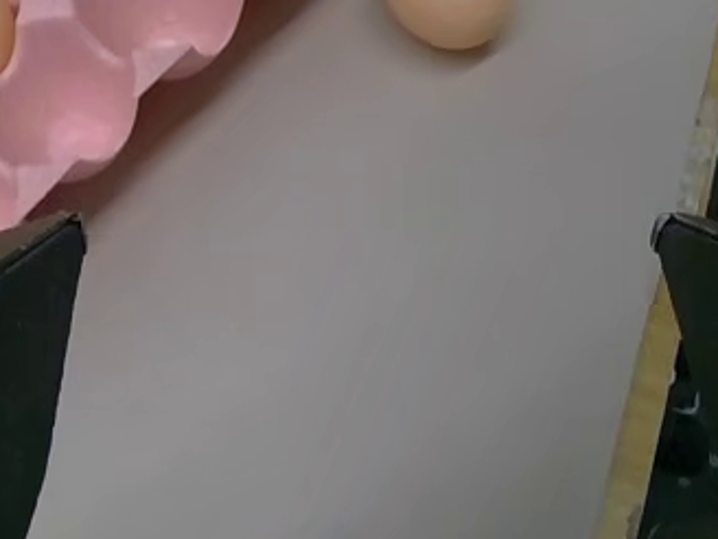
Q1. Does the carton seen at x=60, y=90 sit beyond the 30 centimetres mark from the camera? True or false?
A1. false

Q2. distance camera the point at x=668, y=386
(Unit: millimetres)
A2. about 221 millimetres

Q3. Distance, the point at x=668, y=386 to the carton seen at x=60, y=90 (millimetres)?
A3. about 182 millimetres

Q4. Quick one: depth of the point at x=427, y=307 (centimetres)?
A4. about 22.9 centimetres

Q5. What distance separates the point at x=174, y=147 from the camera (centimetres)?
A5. about 25.4 centimetres

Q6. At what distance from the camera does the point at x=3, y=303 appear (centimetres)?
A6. about 7.3 centimetres

